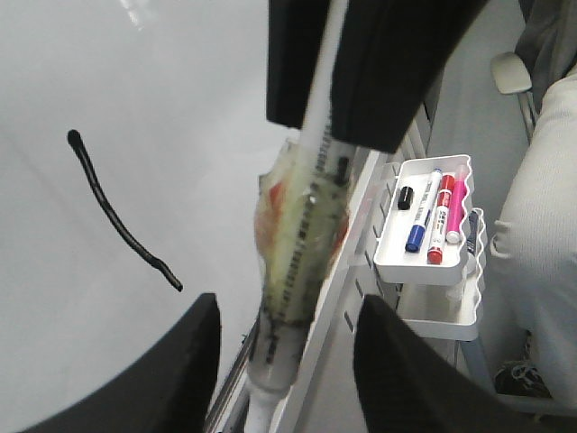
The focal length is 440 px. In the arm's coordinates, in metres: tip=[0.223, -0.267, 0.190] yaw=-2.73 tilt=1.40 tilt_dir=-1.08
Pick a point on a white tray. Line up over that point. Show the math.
White tray: at (398, 265)
Going straight down, the gripper lands at: (287, 324)
Gap right in the picture ≈ 0.021 m
Gap up in the picture ≈ 0.270 m
Picture right, in the arm's axes = (cos(yaw), sin(yaw)) = (cos(-2.73), sin(-2.73)) = (-0.916, -0.400)
Picture up, in the arm's axes = (-sin(yaw), cos(yaw)) = (0.400, -0.916)
Move = gap right × picture right + gap up × picture up = 0.021 × (-0.916, -0.400) + 0.270 × (0.400, -0.916) = (0.089, -0.256) m
Target = tip + move = (0.223, -0.267) + (0.089, -0.256) = (0.312, -0.523) m
Length of the move = √(0.089² + (-0.256)²) = 0.271 m
Lined up before moving (within 0.02 m)? 0.271 ≥ 0.02, so no
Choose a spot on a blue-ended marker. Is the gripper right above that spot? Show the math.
Blue-ended marker: at (427, 202)
Going straight down, the gripper lands at: (287, 324)
Gap right in the picture ≈ 0.076 m
Gap up in the picture ≈ 0.365 m
Picture right, in the arm's axes = (cos(yaw), sin(yaw)) = (cos(-2.73), sin(-2.73)) = (-0.916, -0.400)
Picture up, in the arm's axes = (-sin(yaw), cos(yaw)) = (0.400, -0.916)
Move = gap right × picture right + gap up × picture up = 0.076 × (-0.916, -0.400) + 0.365 × (0.400, -0.916) = (0.076, -0.365) m
Target = tip + move = (0.223, -0.267) + (0.076, -0.365) = (0.299, -0.632) m
Length of the move = √(0.076² + (-0.365)²) = 0.373 m
Lined up (within 0.02 m)? 0.373 ≥ 0.02, so no
